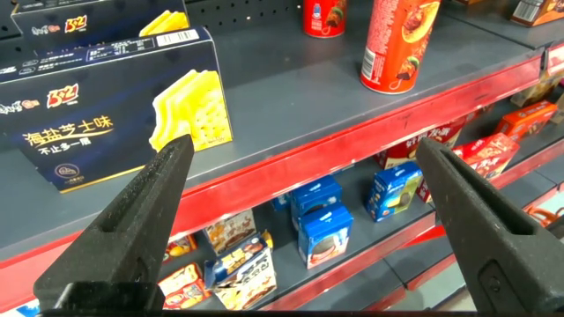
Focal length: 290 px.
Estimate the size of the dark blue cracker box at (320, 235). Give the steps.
Physical span ≈ 11.5 cm
Opposite edges: (299, 245), (352, 221)
Span in pixels = sqrt((352 - 299)^2 + (245 - 221)^2) = 58 px
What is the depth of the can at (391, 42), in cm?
31.0
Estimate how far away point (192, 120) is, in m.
0.25
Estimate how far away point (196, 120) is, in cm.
24.8
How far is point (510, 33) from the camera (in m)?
0.45
